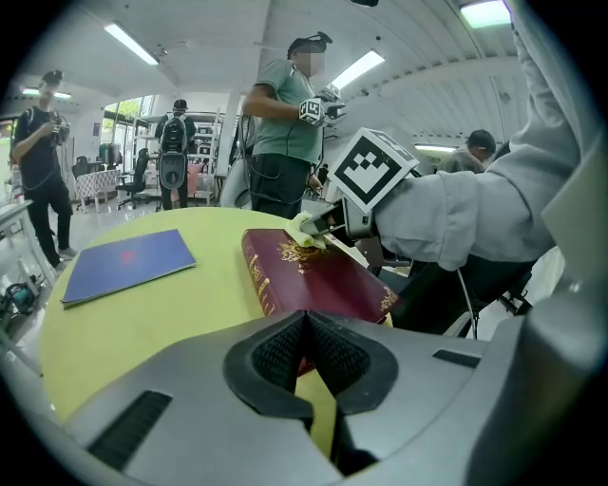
| the point at <404, 151> range from camera | 5 inches |
| closer to viewer the point at <297, 223> vs the point at <310, 285> | The point at <310, 285> |
| farther item, the point at <347, 290> vs the point at <372, 184> | The point at <347, 290> |
